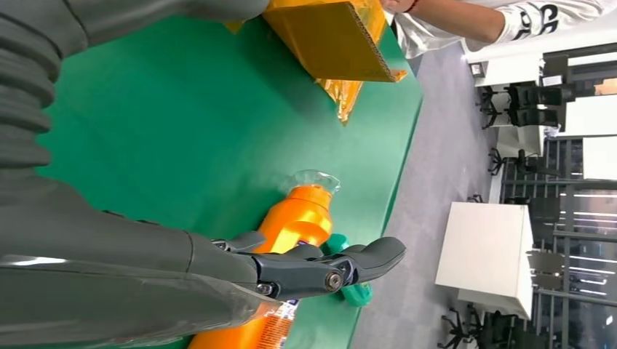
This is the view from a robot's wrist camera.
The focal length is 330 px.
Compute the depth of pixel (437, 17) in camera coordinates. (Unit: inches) about 33.3 inches
